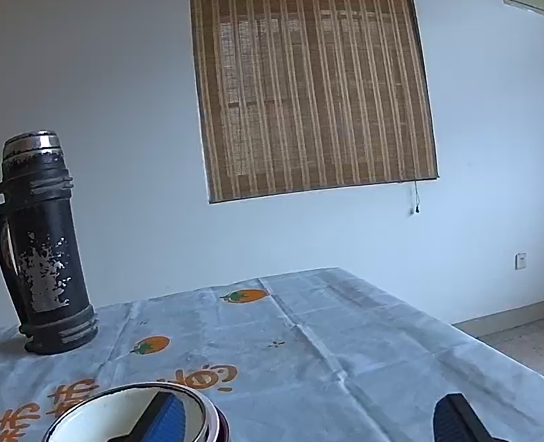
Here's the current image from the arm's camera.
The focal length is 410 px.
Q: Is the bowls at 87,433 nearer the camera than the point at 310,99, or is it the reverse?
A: The bowls at 87,433 is nearer the lens.
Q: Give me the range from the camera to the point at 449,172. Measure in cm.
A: I'd say 206.4 centimeters.
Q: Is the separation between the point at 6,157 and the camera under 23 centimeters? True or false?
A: false
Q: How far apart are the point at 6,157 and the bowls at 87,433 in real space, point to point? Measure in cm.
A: Looks like 47.3 centimeters.
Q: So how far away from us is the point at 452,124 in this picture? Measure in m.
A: About 2.048 meters.
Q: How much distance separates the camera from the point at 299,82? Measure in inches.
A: The camera is 76.2 inches from the point at 299,82.
